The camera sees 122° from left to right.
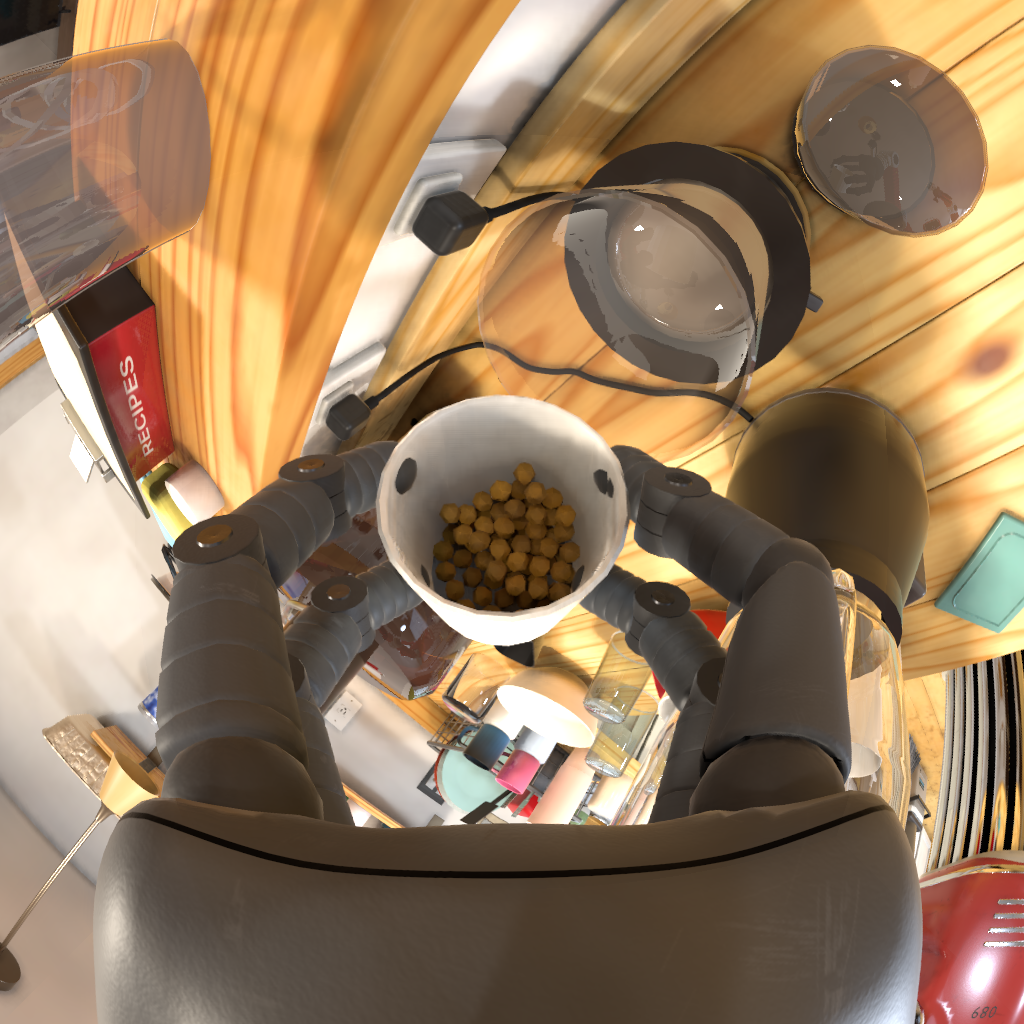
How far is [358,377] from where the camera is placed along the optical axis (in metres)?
0.368

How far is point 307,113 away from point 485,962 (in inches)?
6.63

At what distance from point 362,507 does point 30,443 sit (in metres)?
1.818

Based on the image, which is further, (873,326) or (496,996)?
(873,326)

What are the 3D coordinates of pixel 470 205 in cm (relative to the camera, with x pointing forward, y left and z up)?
(19.9, 2.0, 14.8)

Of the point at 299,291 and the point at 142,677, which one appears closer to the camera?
the point at 299,291

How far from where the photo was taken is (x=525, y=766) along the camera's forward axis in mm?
953

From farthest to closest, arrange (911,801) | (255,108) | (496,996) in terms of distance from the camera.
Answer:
(911,801), (255,108), (496,996)

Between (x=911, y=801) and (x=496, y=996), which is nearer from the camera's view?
(x=496, y=996)

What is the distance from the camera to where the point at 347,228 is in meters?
0.136

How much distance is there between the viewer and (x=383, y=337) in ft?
1.224

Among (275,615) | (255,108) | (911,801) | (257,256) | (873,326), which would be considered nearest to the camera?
(275,615)

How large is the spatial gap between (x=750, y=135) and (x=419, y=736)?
162.2 centimetres

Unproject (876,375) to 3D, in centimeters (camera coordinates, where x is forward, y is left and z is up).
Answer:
(27.6, -27.2, 10.2)

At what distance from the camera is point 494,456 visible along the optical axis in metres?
0.143

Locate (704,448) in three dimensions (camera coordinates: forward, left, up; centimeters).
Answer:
(40.7, -17.4, 5.7)

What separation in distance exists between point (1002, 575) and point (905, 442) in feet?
0.678

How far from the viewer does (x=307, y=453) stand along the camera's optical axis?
1.528 ft

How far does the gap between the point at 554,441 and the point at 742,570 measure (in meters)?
0.066

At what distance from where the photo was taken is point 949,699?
0.552 m

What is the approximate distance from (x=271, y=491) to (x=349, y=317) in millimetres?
239

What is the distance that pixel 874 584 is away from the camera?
7.94 inches

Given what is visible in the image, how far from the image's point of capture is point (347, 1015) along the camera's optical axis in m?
0.016
